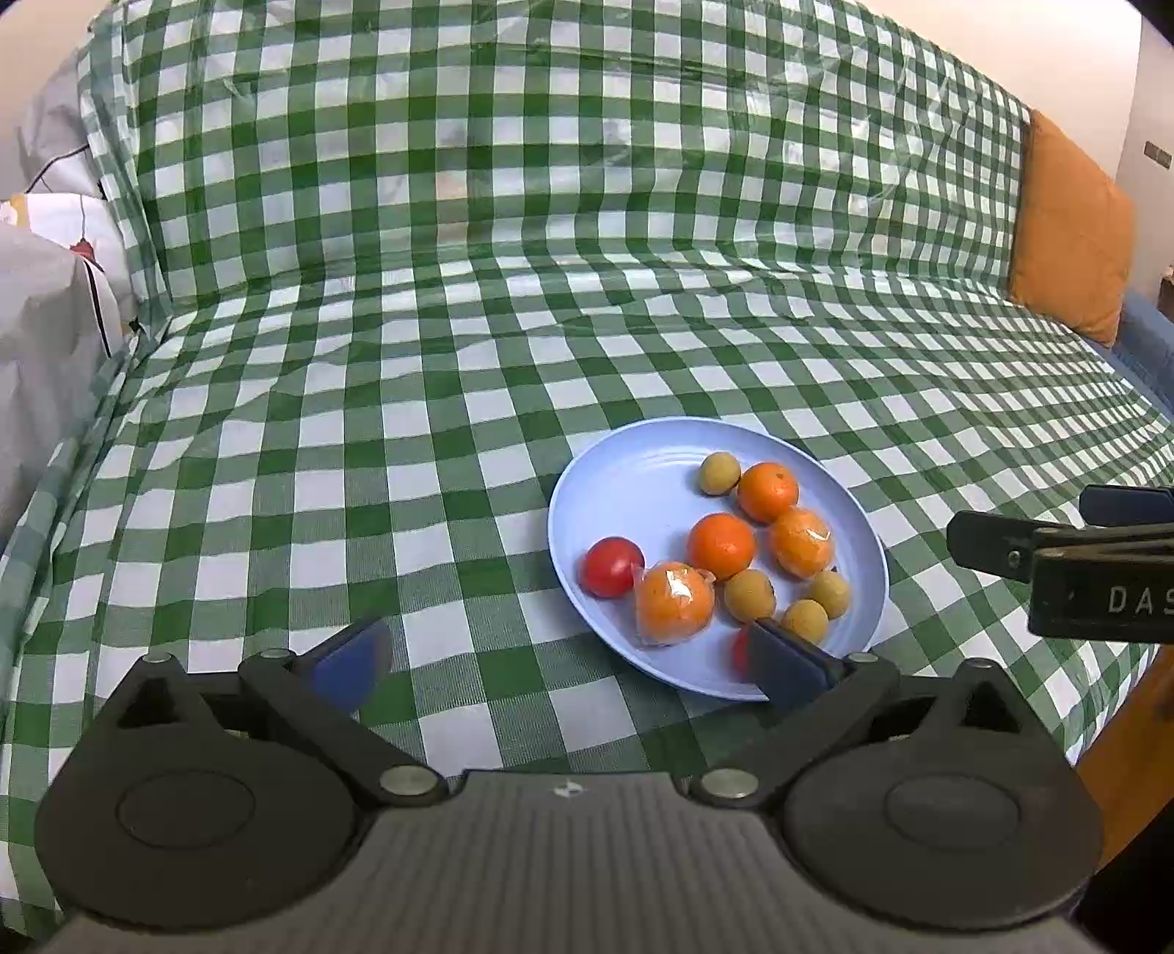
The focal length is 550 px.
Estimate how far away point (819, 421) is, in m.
0.420
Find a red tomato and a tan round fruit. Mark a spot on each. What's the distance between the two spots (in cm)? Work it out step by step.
Red tomato: pixel (609, 568), depth ≈ 27.1 cm
Tan round fruit: pixel (748, 591), depth ≈ 26.6 cm
Difference in the image plane ≈ 7.2 cm
Depth difference = 27.1 − 26.6 = 0.5 cm
Straight-line distance = √(difference in the image plane² + depth difference²) = √(7.2² + 0.5²) = 7.2 cm
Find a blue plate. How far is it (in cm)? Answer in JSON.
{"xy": [633, 485], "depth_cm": 33.6}
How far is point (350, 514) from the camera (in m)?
0.310
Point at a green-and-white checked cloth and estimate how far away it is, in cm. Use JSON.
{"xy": [430, 243], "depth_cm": 52.8}
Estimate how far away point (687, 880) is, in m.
0.044
